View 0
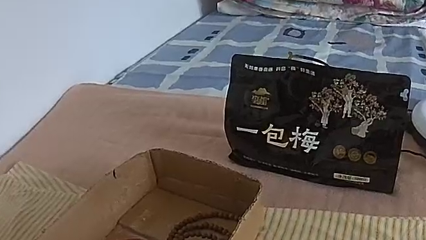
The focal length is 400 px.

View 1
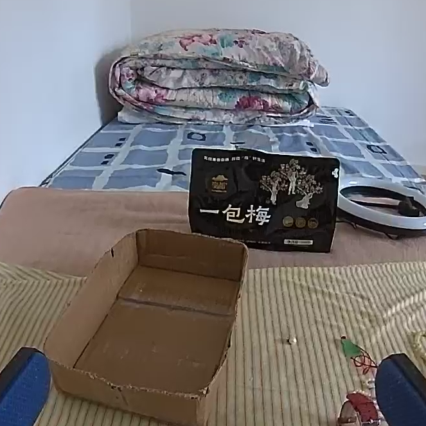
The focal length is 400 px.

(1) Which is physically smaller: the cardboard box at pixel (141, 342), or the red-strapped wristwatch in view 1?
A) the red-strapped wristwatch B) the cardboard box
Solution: A
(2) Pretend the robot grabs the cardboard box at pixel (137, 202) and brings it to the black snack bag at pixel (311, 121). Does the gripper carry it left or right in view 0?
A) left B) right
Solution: B
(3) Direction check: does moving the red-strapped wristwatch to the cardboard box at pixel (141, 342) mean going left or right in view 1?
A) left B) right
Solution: A
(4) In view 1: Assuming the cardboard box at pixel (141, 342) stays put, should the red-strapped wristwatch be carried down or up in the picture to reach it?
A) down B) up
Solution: B
